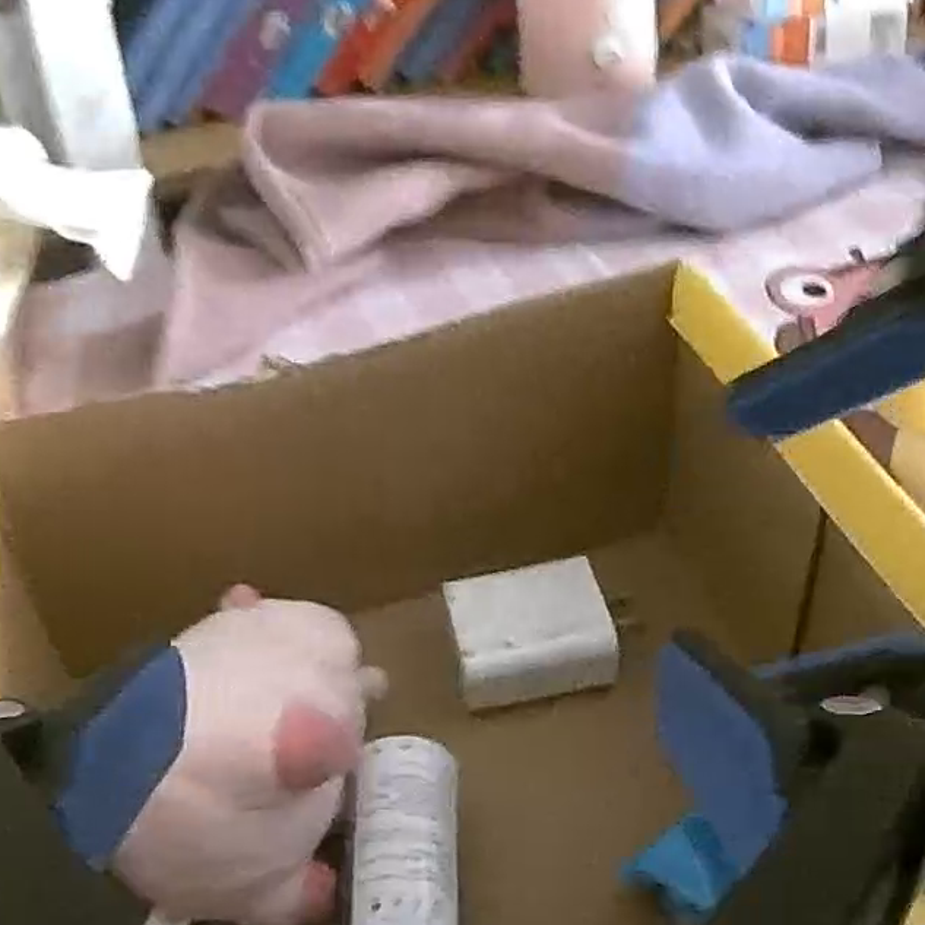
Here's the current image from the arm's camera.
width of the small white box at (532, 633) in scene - 2 inches
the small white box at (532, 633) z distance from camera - 13 inches
